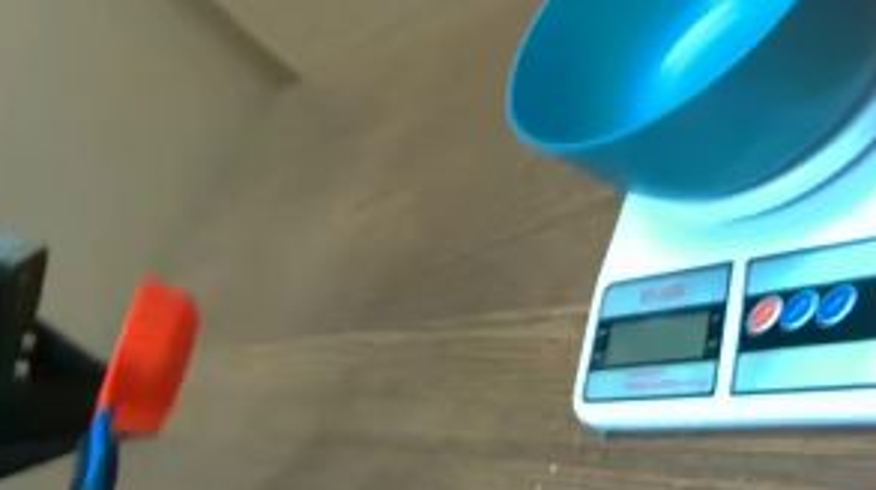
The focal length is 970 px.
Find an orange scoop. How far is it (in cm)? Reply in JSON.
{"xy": [159, 324], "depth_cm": 40.1}
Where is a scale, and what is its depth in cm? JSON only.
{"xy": [775, 291], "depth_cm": 35.5}
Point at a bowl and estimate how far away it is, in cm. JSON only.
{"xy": [716, 31], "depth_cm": 44.8}
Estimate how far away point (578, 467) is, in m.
0.40
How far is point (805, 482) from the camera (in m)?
0.32
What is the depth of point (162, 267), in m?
1.06
